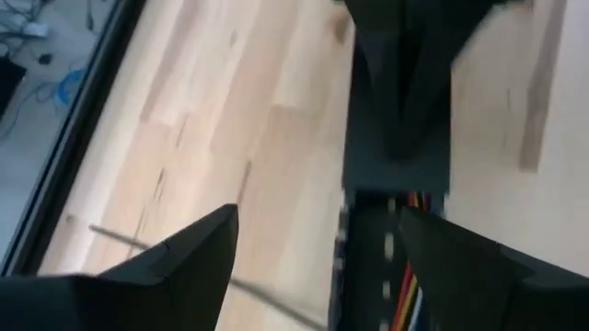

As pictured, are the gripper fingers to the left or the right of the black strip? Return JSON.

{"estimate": "right"}

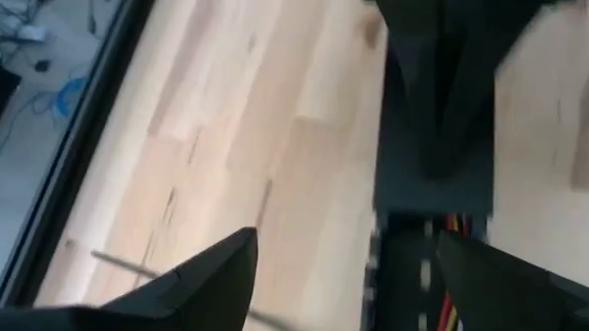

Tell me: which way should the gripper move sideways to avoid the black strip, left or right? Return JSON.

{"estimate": "right"}

